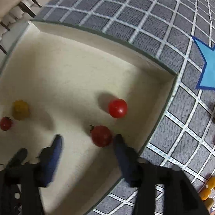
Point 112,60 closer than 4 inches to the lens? Nope
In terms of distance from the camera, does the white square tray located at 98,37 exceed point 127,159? Yep
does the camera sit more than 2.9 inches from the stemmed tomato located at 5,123 Yep
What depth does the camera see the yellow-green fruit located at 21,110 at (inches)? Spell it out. Five inches
